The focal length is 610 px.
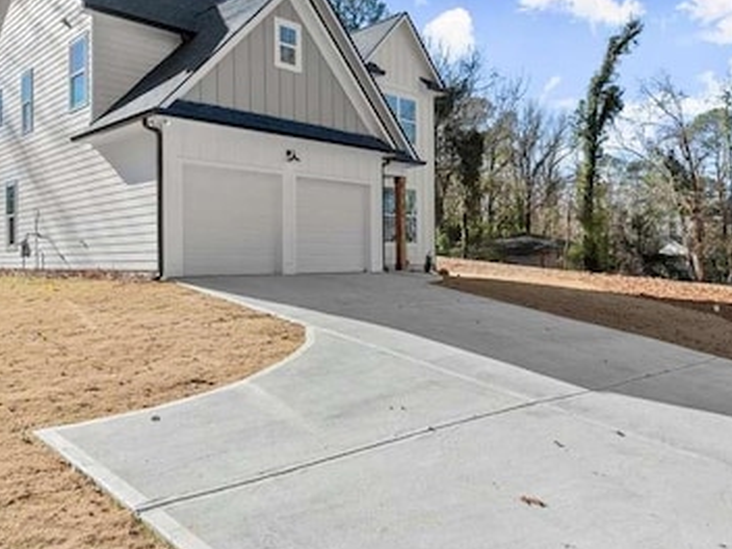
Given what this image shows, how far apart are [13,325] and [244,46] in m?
7.16

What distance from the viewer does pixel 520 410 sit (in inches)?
213

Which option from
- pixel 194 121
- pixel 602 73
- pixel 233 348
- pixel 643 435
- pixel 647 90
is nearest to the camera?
pixel 643 435

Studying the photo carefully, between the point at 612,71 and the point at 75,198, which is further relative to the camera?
the point at 612,71

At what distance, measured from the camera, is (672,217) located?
33.2m

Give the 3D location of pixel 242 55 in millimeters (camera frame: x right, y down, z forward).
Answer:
(-2499, -4383, 11877)

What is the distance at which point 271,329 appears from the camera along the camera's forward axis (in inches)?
297

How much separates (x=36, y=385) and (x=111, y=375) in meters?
0.66

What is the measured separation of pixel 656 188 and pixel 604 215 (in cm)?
688

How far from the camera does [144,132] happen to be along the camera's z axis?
10.6 m

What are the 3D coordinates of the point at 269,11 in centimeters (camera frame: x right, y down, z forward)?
(-198, -530, 1203)

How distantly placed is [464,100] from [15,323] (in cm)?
2801

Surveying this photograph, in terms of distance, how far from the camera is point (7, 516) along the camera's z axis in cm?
309

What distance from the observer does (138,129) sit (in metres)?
10.6

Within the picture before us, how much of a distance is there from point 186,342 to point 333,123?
329 inches

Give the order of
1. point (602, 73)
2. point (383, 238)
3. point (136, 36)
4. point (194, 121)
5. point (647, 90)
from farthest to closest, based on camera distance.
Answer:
point (647, 90), point (602, 73), point (383, 238), point (136, 36), point (194, 121)

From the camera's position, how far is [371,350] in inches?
271

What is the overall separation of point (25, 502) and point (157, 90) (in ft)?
30.7

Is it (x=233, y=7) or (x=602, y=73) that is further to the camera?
(x=602, y=73)

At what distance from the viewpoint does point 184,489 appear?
3.54m

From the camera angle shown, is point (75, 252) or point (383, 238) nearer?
point (75, 252)

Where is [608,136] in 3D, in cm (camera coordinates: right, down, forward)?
(997, -586, 2701)

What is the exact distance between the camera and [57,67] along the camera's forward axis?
43.8 feet
